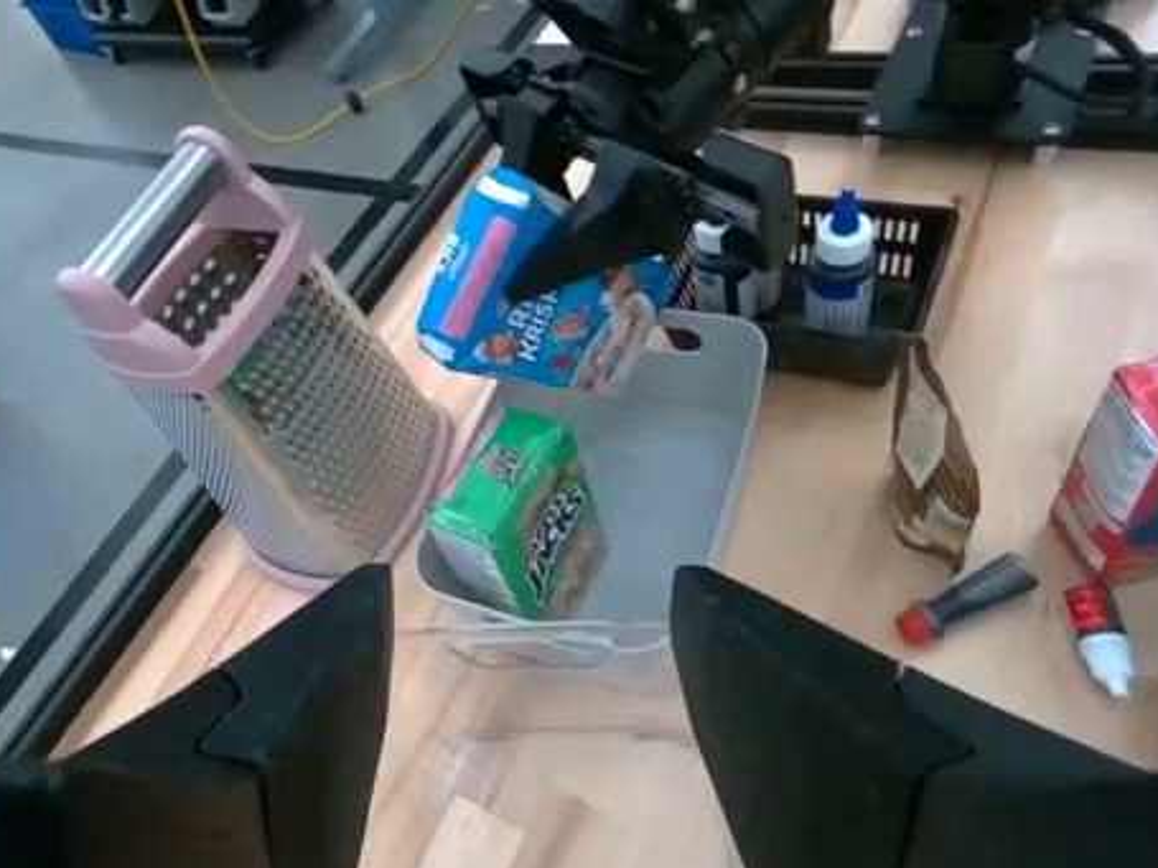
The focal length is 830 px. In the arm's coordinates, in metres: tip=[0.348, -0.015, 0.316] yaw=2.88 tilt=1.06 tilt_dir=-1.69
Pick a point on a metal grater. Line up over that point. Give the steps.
Metal grater: at (237, 342)
Where the gripper would land: below the picture
Offset right in the picture ≈ -0.154 m
Offset up in the picture ≈ 0.239 m
Picture right, in the arm's axes = (cos(yaw), sin(yaw)) = (cos(2.88), sin(2.88)) = (-0.966, 0.259)
Picture up, in the arm's axes = (-sin(yaw), cos(yaw)) = (-0.259, -0.966)
Move = offset right × picture right + offset up × picture up = -0.154 × (-0.966, 0.259) + 0.239 × (-0.259, -0.966) = (0.087, -0.271) m
Target = tip + move = (0.348, -0.015) + (0.087, -0.271) = (0.435, -0.286) m
Distance to move = √(0.087² + (-0.271)²) = 0.285 m
Lined up to begin with (within 0.02 m)? 0.285 ≥ 0.02, so no
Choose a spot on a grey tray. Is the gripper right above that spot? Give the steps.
Grey tray: at (662, 434)
Where the gripper would land: below the picture
Offset right in the picture ≈ 0.038 m
Offset up in the picture ≈ 0.283 m
Picture right, in the arm's axes = (cos(yaw), sin(yaw)) = (cos(2.88), sin(2.88)) = (-0.966, 0.259)
Picture up, in the arm's axes = (-sin(yaw), cos(yaw)) = (-0.259, -0.966)
Move = offset right × picture right + offset up × picture up = 0.038 × (-0.966, 0.259) + 0.283 × (-0.259, -0.966) = (-0.110, -0.264) m
Target = tip + move = (0.348, -0.015) + (-0.110, -0.264) = (0.238, -0.279) m
Distance to move = √((-0.110)² + (-0.264)²) = 0.286 m
Lined up (within 0.02 m)? 0.286 ≥ 0.02, so no
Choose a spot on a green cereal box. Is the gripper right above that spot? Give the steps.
Green cereal box: at (515, 525)
Where the gripper would land: below the picture
Offset right in the picture ≈ -0.039 m
Offset up in the picture ≈ 0.162 m
Picture right, in the arm's axes = (cos(yaw), sin(yaw)) = (cos(2.88), sin(2.88)) = (-0.966, 0.259)
Picture up, in the arm's axes = (-sin(yaw), cos(yaw)) = (-0.259, -0.966)
Move = offset right × picture right + offset up × picture up = -0.039 × (-0.966, 0.259) + 0.162 × (-0.259, -0.966) = (-0.004, -0.167) m
Target = tip + move = (0.348, -0.015) + (-0.004, -0.167) = (0.344, -0.182) m
Distance to move = √((-0.004)² + (-0.167)²) = 0.167 m
Lined up (within 0.02 m)? 0.167 ≥ 0.02, so no
